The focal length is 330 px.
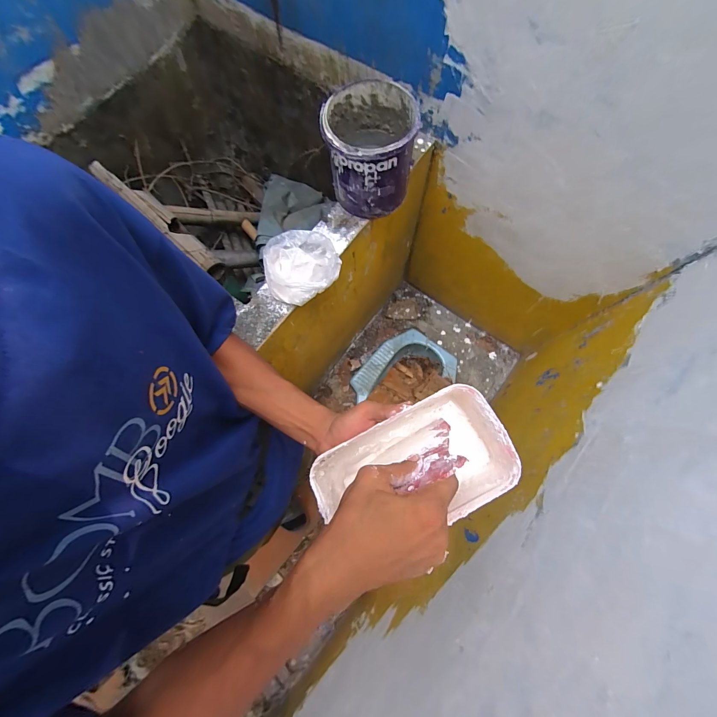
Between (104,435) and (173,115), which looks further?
(173,115)

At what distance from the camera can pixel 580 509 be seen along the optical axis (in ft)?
1.657

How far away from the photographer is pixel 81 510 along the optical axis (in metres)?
0.220

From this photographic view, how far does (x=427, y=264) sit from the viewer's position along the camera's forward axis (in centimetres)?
133.4

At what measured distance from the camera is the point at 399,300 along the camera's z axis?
1.467 m

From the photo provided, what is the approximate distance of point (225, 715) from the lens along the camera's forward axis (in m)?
0.236

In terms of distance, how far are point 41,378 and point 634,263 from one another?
1.042m

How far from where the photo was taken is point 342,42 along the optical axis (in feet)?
2.598

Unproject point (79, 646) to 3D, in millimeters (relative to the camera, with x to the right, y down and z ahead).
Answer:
(-195, 202, 229)

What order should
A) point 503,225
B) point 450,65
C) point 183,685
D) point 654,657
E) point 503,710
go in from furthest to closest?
point 503,225 > point 450,65 > point 503,710 > point 654,657 > point 183,685

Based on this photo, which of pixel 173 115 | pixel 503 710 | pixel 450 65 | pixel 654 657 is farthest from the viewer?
pixel 173 115

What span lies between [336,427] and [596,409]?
556mm

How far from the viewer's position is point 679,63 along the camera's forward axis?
489mm

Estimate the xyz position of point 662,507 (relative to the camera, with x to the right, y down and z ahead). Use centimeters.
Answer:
(36.1, 17.7, 38.9)

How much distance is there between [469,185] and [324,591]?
3.120ft

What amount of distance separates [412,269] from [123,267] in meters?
1.297

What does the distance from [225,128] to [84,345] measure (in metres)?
1.513

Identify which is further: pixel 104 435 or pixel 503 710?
pixel 503 710

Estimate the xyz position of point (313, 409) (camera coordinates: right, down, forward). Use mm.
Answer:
(-56, 63, 410)

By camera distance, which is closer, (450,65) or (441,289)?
(450,65)

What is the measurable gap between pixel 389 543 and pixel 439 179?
38.11 inches

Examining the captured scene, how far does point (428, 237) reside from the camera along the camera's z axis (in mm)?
1189

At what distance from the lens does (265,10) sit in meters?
0.838
